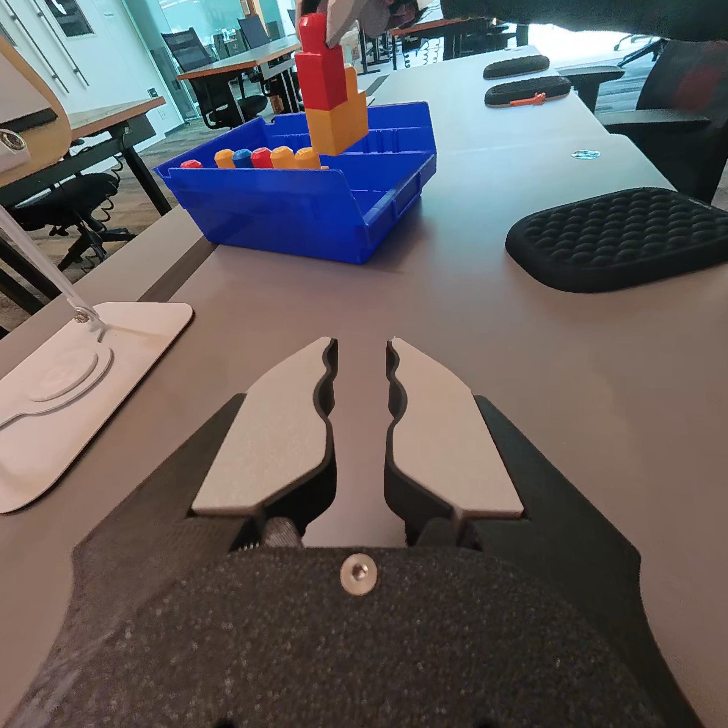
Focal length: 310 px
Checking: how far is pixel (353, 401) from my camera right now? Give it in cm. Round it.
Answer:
Close to 23 cm.
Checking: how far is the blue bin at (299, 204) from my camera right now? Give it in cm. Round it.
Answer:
Close to 31 cm.
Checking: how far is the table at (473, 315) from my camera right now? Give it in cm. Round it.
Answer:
Close to 27 cm.
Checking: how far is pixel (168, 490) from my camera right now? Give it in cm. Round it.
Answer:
Close to 6 cm.
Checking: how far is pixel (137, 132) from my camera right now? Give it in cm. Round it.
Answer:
Close to 158 cm.
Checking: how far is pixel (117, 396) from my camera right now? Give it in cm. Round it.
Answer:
Close to 27 cm.
